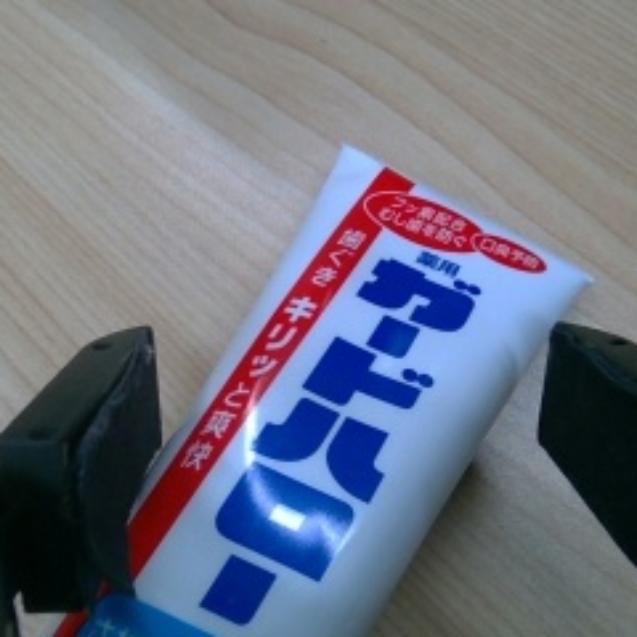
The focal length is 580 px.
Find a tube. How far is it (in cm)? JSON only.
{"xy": [364, 399], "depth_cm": 9.5}
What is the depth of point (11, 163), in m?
0.14
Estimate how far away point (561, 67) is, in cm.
15.5
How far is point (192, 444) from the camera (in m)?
0.09
